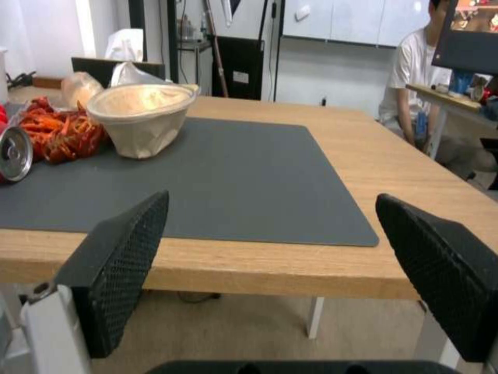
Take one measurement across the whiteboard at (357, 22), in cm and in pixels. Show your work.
Real size ≈ 47.6 cm
Edges: (332, 22), (380, 22)
Size in the image = 380 − 332 = 48 px
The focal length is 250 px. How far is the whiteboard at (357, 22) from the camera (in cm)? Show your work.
Distance = focal length × real size / size in the image = 250 × 47.6 / 48 = 247.9 cm
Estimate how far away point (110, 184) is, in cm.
34.5
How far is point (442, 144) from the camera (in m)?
1.41
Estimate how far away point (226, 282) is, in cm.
23.9
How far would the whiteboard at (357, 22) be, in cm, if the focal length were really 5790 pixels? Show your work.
Distance = focal length × real size / size in the image = 5790 × 47.6 / 48 = 5741.8 cm
